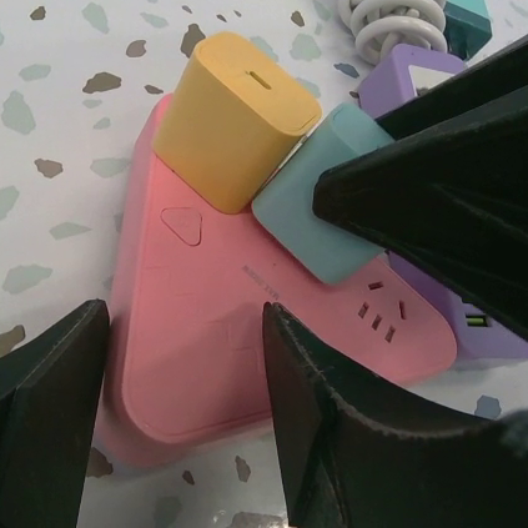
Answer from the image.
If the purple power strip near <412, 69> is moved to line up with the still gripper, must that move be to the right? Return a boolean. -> false
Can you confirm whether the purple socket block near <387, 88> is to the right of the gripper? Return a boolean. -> true
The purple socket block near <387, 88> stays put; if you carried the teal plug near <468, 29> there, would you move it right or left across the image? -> left
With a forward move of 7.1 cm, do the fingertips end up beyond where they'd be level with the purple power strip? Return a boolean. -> false
